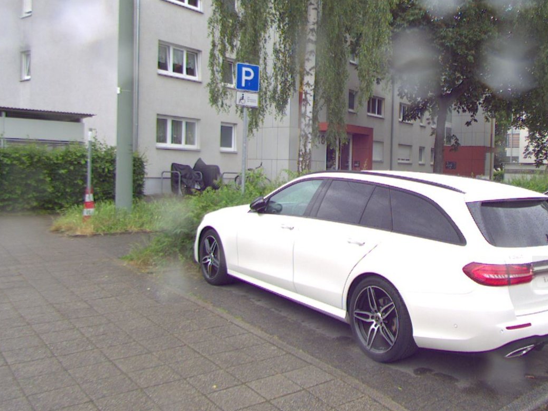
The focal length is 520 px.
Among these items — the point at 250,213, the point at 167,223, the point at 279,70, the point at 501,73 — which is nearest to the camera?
the point at 250,213

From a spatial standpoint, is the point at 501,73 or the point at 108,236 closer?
the point at 108,236

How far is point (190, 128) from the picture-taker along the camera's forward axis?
21.8 meters

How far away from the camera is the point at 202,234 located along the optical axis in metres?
6.89

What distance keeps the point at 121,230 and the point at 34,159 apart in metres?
4.23

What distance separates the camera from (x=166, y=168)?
20.3m

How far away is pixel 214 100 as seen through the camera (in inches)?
484

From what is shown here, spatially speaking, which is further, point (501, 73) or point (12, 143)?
point (501, 73)

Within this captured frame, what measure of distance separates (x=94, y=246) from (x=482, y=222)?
21.5ft

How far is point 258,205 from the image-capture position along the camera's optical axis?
5672mm

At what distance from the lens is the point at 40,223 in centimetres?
1131

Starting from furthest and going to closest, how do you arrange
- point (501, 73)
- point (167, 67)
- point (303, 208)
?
point (501, 73) > point (167, 67) > point (303, 208)

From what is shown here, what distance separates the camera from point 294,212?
212 inches

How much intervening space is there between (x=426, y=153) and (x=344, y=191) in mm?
33562

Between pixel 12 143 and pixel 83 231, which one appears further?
pixel 12 143

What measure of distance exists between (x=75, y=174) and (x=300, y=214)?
962cm

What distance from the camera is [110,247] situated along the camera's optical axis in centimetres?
858

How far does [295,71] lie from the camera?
14166 millimetres

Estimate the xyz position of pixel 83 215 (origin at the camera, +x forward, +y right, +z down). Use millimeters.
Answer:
(10483, -3540, 167)

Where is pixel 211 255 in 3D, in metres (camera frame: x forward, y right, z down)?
(6.73, -0.76, 0.60)

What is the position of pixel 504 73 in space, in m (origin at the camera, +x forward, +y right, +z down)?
(23.80, 11.06, -6.12)

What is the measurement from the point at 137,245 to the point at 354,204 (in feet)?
16.1

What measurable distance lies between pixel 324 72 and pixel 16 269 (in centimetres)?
804
